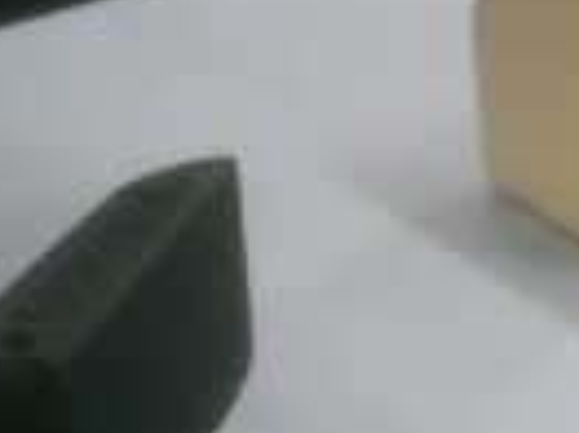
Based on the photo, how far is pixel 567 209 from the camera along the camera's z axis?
0.326 meters

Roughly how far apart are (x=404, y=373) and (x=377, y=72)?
0.707ft

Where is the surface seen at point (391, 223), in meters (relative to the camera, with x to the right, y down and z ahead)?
(0.039, 0.002, 0.363)

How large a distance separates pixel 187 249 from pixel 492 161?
27.9 cm

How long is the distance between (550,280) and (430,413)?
70mm

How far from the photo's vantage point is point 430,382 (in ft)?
0.951

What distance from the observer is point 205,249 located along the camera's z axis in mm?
93

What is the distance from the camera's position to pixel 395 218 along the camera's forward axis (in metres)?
0.367

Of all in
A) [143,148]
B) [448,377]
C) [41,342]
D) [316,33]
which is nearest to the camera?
[41,342]

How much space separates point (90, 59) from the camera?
532 millimetres

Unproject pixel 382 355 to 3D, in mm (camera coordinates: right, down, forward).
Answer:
(30, 43, 304)

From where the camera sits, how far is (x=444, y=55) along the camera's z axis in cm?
48.2

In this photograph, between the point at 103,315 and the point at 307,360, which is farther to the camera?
the point at 307,360

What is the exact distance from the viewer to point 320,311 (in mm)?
327

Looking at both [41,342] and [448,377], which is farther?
[448,377]

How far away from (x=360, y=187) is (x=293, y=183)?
2.8 centimetres

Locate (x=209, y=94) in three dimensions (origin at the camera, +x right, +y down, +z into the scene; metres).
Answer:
(-0.035, -0.059, 0.477)

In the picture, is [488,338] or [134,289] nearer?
[134,289]

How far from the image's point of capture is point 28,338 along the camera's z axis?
0.244ft

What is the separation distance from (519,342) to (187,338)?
0.225 metres

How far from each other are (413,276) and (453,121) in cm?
11.3

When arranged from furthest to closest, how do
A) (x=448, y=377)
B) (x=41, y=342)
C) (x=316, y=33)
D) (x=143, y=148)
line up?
(x=316, y=33) > (x=143, y=148) > (x=448, y=377) > (x=41, y=342)

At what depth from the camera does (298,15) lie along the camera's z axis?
0.551 meters
